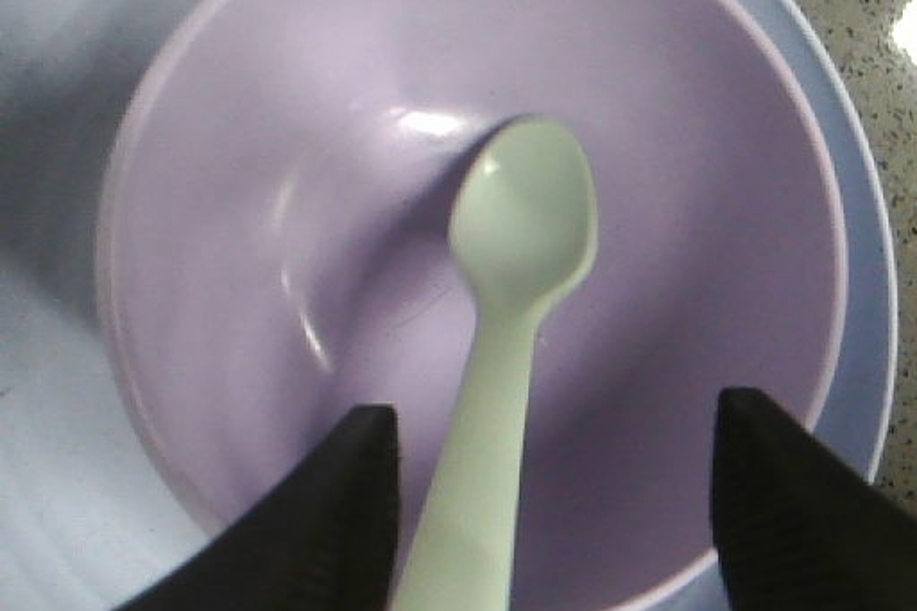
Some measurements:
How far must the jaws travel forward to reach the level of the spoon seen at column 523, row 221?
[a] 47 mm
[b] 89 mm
b
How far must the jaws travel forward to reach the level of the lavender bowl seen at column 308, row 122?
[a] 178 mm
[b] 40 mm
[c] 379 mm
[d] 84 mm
d
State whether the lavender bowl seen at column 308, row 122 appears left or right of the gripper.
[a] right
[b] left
b
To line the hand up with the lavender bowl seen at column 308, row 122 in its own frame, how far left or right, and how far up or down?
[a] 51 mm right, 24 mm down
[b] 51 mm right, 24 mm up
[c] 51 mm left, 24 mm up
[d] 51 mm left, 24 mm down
c
